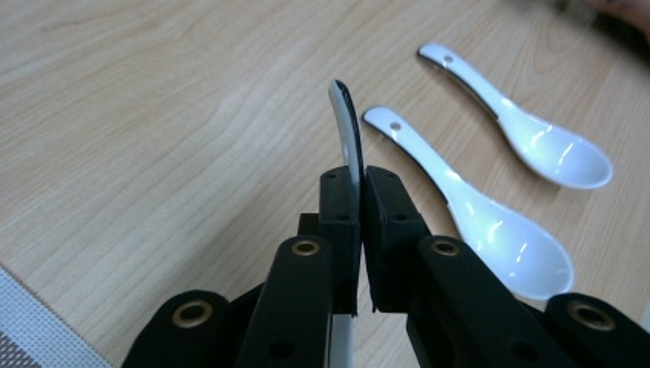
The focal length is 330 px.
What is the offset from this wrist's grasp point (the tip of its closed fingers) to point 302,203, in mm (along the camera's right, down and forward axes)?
(-21, 3, 57)

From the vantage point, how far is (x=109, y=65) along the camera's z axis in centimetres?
17.5

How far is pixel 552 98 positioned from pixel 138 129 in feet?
0.874

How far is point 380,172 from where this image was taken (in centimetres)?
10.8

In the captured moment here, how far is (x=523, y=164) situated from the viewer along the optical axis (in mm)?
207

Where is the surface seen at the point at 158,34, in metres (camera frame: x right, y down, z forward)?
(-0.094, -0.085, 0.188)

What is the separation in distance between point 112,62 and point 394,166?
0.535 ft

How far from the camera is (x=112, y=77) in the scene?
17.3cm

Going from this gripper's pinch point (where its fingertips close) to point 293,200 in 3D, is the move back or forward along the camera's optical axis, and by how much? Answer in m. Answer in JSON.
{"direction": "forward", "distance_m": 0.057}

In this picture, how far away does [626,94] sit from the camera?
0.251 metres

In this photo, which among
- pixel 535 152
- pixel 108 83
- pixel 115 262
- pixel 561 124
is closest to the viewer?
pixel 115 262

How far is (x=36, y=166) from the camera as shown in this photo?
15.0 cm

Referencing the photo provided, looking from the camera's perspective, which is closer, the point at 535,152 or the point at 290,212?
the point at 290,212

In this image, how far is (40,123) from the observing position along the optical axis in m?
0.157

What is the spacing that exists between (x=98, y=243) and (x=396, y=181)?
0.131 meters

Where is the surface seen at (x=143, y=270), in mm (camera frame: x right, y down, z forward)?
(-79, 38, 144)

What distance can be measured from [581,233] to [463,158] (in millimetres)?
84

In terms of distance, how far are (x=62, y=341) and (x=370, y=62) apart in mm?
209

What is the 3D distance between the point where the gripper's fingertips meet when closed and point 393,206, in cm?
2.9

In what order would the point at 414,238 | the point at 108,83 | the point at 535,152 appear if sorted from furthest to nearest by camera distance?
1. the point at 535,152
2. the point at 108,83
3. the point at 414,238

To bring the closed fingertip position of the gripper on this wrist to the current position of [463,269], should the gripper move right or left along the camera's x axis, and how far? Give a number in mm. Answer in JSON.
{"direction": "right", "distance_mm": 17}

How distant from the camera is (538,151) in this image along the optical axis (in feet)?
0.651

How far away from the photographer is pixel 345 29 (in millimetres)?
217

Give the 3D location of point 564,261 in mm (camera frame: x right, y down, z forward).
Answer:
(120, 39, 164)

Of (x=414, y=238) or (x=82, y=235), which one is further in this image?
(x=82, y=235)

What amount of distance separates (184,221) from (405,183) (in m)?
0.116

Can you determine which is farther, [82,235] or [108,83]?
[108,83]
